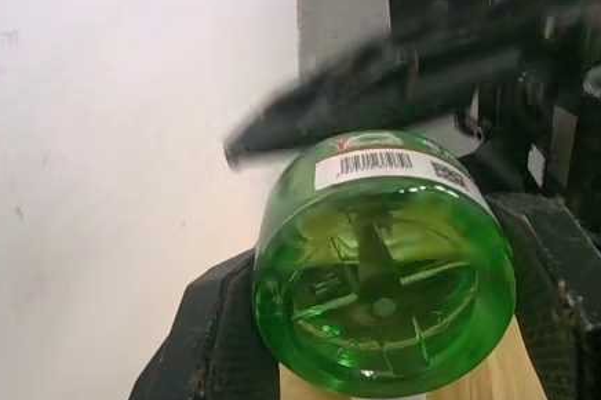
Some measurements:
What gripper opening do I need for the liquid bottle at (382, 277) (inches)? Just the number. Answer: 1.7
